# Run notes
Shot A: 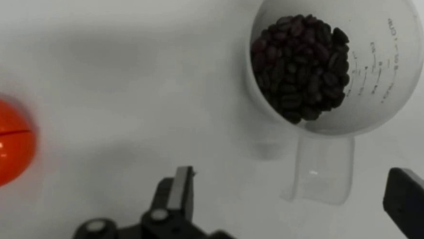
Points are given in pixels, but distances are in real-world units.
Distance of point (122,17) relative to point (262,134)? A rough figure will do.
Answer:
133 millimeters.
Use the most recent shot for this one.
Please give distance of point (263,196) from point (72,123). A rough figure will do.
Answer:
151 millimeters.
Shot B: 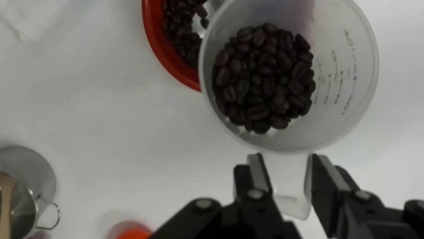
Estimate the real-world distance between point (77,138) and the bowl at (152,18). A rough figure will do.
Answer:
178 millimeters.
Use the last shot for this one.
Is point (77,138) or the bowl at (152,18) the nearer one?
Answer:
The bowl at (152,18).
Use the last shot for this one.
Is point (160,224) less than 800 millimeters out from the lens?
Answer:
Yes.
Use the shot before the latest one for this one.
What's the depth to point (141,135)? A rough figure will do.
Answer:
261 millimeters.
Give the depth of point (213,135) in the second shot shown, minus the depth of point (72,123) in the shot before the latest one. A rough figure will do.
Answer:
168 millimeters.
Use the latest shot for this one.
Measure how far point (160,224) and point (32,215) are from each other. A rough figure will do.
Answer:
148 millimeters.
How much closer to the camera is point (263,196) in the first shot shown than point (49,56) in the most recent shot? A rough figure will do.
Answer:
140 millimeters.
